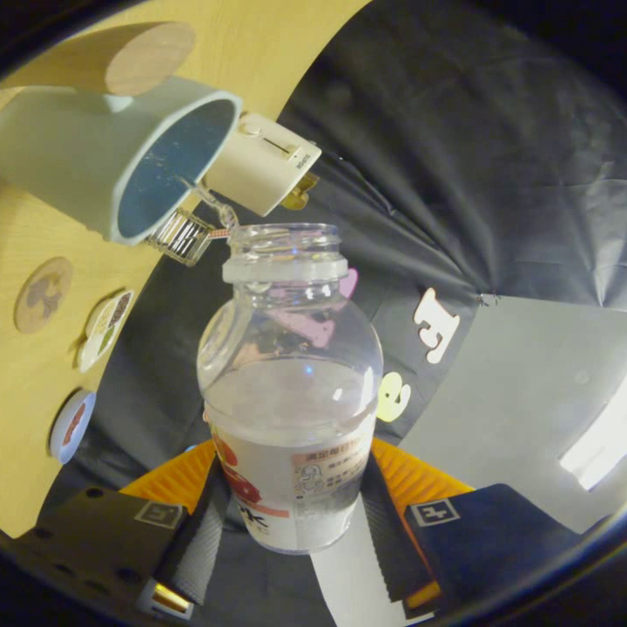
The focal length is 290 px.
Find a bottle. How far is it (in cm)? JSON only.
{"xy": [288, 351], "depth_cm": 8.4}
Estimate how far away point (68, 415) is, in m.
0.291
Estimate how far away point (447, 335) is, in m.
1.280
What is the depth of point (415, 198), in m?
0.863
